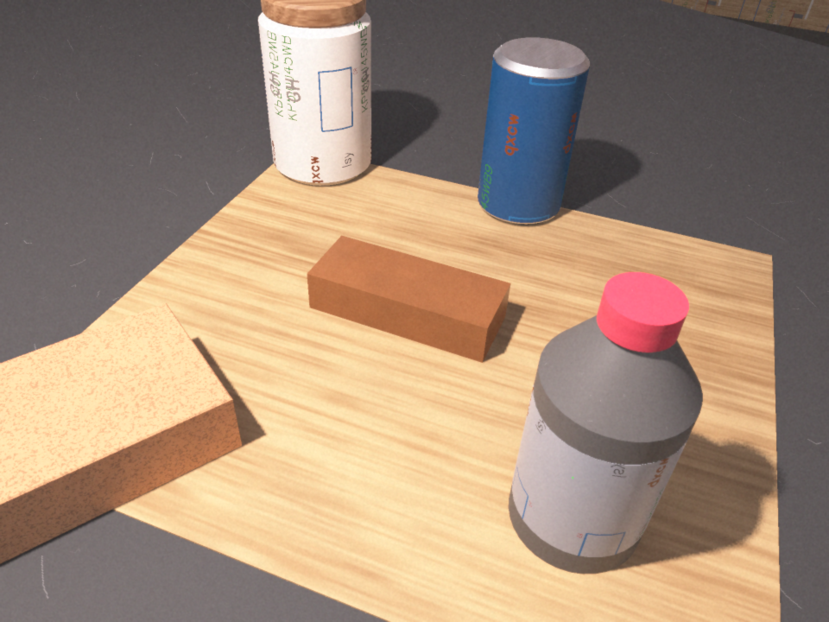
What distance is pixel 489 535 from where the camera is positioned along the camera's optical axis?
326mm

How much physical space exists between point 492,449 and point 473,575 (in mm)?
73

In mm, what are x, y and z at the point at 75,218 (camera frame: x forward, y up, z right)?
(514, 69, -254)

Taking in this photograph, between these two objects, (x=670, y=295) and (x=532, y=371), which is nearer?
(x=670, y=295)

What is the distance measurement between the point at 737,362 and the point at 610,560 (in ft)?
0.585

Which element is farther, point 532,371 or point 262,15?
point 262,15

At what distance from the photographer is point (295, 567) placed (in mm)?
310

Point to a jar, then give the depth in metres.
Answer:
(318, 87), 0.501 metres

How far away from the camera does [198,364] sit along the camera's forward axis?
0.351 meters

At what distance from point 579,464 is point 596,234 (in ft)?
0.954

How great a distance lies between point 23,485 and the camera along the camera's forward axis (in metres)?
0.294

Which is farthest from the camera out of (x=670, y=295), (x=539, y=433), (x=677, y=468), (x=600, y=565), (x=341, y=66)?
(x=341, y=66)

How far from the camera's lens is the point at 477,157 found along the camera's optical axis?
610 millimetres

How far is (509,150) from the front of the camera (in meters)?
0.488

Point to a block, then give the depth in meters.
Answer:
[409,296], 0.414 meters

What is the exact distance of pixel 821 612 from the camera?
0.999ft

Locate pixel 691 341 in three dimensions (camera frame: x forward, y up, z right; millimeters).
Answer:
(435, -19, 175)

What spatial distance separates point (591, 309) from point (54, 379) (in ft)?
1.046

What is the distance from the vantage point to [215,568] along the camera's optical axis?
1.015 feet
